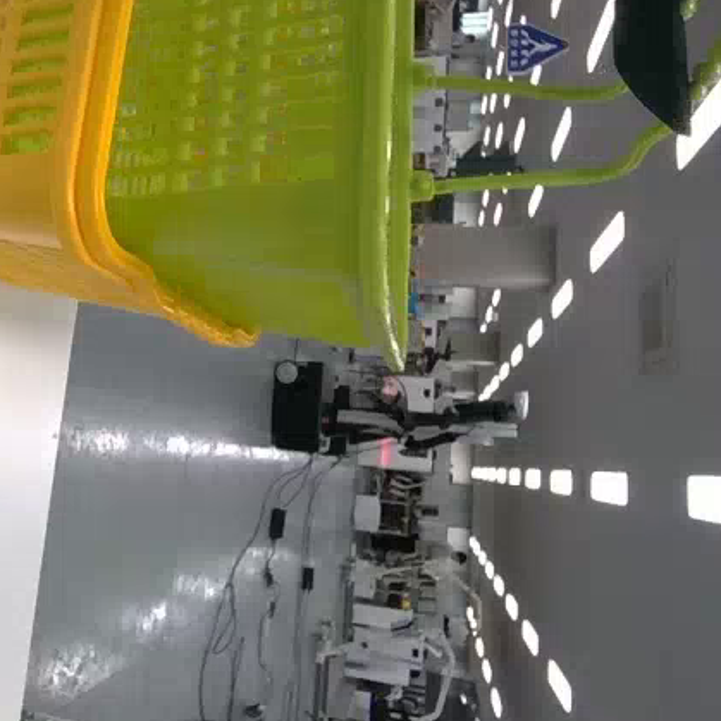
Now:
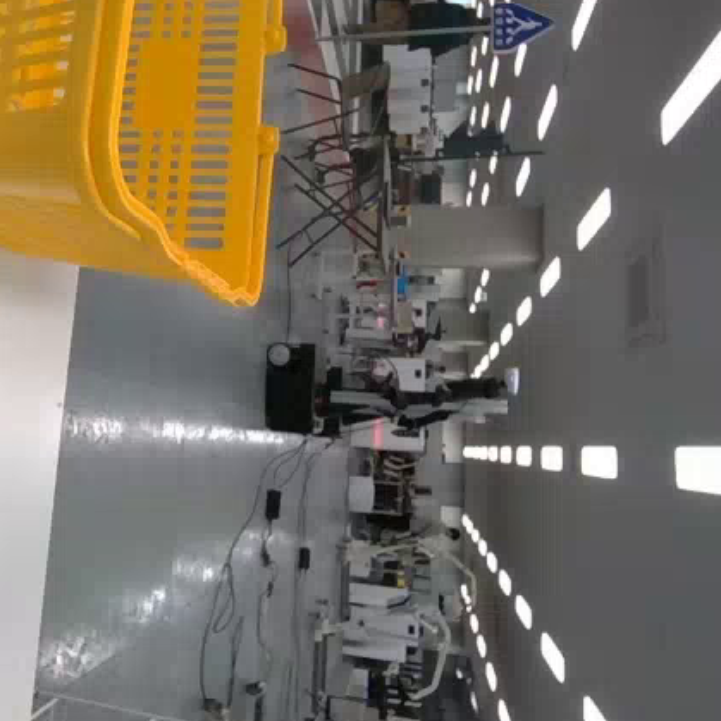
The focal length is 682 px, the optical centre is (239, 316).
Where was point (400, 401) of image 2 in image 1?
[407, 422]
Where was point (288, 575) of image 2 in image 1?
[291, 595]
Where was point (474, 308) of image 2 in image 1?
[484, 328]
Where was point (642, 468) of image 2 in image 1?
[654, 495]
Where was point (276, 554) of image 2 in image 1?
[279, 574]
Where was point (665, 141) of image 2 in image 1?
[680, 167]
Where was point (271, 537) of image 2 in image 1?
[274, 556]
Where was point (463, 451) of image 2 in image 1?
[471, 472]
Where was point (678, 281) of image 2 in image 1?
[692, 307]
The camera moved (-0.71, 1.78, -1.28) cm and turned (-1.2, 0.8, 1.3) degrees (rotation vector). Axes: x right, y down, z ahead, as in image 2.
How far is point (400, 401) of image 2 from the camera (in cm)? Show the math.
Same point in image 1: (407, 422)
Lens distortion: small
Corrected for the turn = (407, 422) rotated by (1.2, -0.8, -1.3) degrees = (399, 403)
Parallax in y = 403 − 401 = 2 px, too small to triangulate
Estimated depth ≈ 440.4 cm
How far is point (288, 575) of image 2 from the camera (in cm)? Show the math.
Same point in image 1: (291, 595)
Lens distortion: small
Corrected for the turn = (291, 595) rotated by (1.2, -0.8, -1.3) degrees = (287, 577)
Parallax in y = 577 − 575 = 2 px, too small to triangulate
Estimated depth ≈ 547.3 cm
